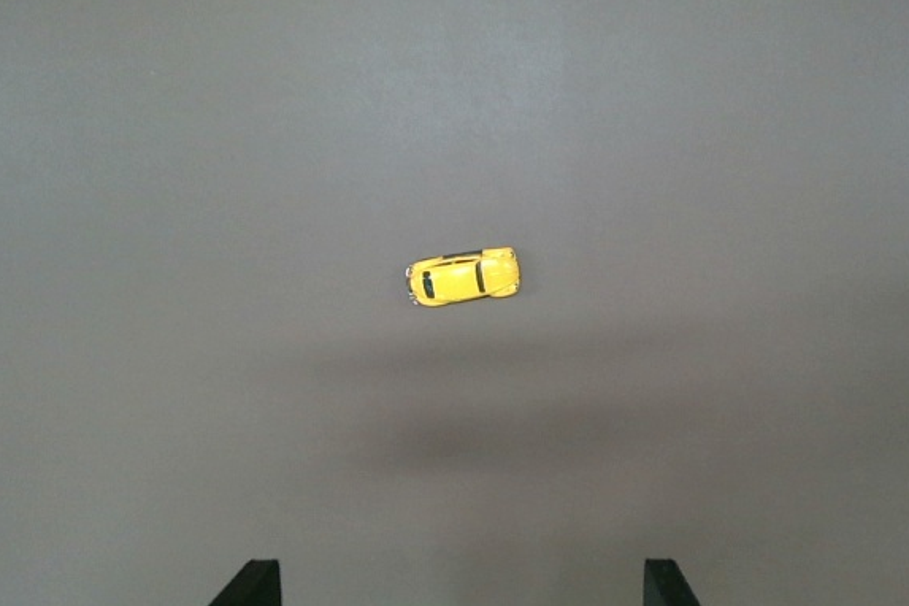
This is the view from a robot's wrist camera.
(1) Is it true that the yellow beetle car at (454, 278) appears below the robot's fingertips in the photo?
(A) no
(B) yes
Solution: (A) no
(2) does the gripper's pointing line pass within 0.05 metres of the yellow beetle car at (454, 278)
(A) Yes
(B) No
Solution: (B) No
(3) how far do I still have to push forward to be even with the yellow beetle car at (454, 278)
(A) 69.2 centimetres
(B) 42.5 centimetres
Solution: (B) 42.5 centimetres
